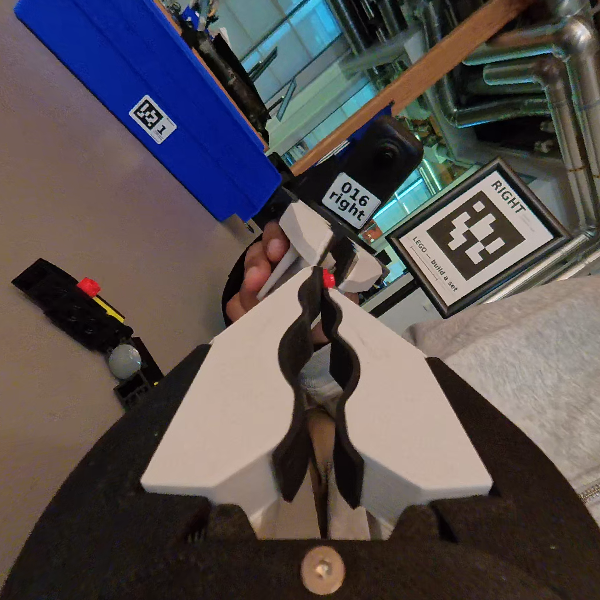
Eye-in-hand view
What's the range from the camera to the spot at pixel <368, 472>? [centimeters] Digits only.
6.8
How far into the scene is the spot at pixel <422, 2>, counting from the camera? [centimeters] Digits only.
343.1
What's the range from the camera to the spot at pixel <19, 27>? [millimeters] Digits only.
369
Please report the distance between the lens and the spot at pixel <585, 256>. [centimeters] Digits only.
268.1
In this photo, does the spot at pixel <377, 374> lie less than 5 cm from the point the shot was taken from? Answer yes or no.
no
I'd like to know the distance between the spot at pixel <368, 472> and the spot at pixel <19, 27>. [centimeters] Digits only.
48.4
